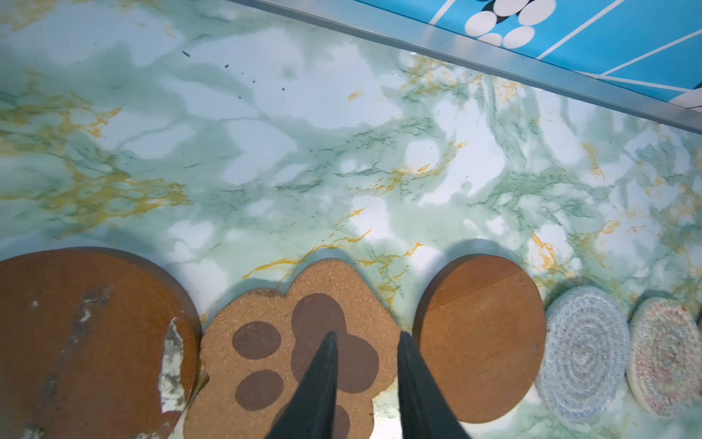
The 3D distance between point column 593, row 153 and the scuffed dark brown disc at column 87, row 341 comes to 38.3 centimetres.
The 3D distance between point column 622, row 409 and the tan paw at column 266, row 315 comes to 33.4 centimetres.
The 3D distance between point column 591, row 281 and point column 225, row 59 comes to 33.5 centimetres.
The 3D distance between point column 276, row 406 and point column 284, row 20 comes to 22.3 centimetres.
